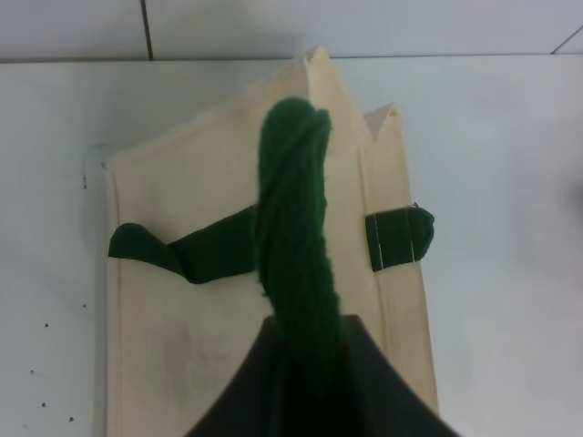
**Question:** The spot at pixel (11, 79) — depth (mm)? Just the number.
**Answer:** 445

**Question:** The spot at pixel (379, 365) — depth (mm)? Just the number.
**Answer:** 101

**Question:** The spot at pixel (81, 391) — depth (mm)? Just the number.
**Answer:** 411

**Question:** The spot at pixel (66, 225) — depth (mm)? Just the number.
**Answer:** 431

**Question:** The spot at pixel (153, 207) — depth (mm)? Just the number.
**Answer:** 429

